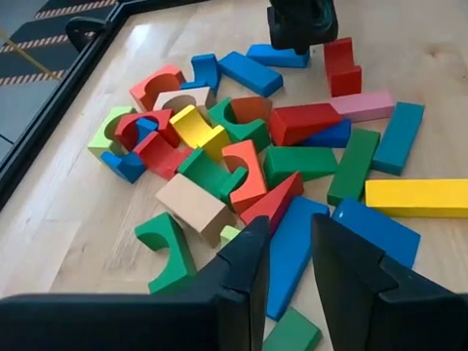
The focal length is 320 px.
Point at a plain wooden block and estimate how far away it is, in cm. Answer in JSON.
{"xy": [197, 209], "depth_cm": 24.8}
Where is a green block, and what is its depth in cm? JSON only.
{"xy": [353, 167], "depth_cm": 25.8}
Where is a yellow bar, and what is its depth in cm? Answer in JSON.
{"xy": [406, 198], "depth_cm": 23.1}
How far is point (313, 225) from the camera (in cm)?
10.4
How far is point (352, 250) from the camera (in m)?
0.077
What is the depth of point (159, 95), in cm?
35.1
